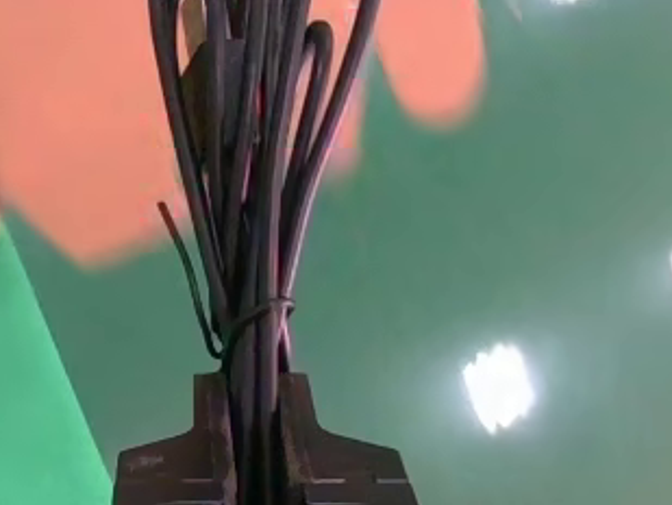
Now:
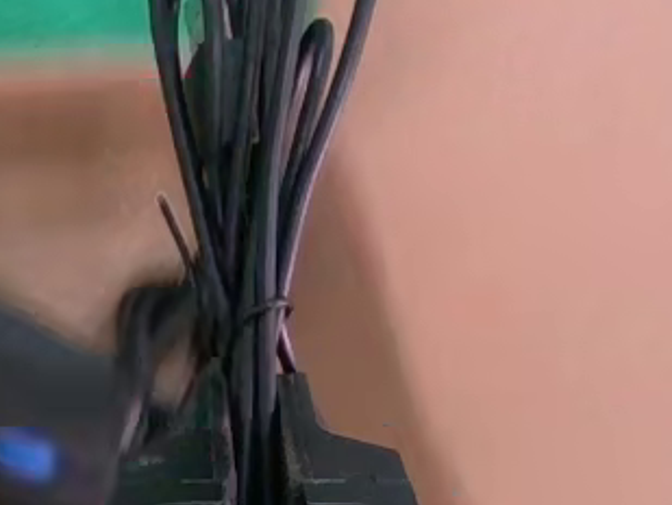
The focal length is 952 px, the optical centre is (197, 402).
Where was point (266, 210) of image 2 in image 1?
on the gripper
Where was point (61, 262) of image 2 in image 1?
out of view
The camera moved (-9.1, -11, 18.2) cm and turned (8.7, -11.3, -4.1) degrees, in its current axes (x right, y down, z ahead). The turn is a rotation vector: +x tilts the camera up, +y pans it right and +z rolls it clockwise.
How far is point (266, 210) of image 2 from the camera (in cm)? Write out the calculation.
Same point in image 1: it moves with the camera, so can't triangulate
Depth by eye ≈ 14.1 cm
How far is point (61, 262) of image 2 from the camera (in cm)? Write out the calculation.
Same point in image 1: out of view, so can't triangulate
Depth by eye ≈ 30.9 cm
